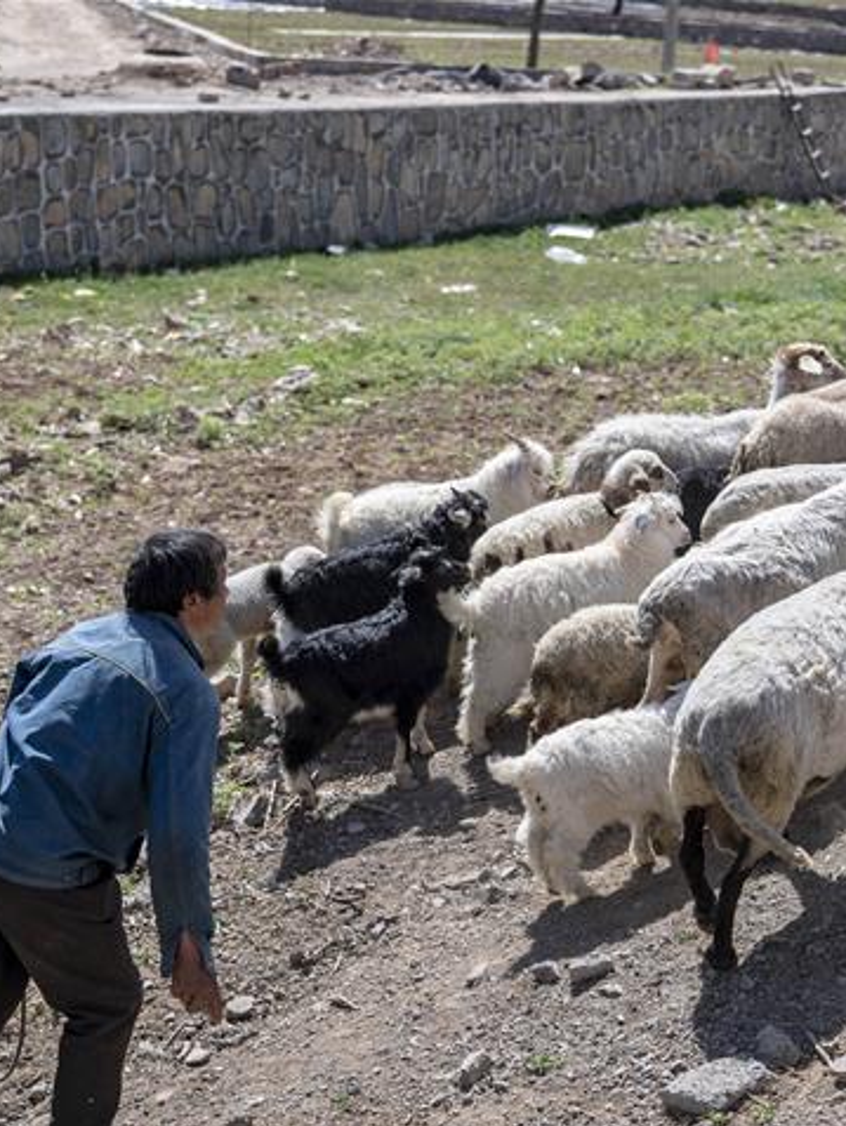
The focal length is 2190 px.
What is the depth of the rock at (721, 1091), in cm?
515.6
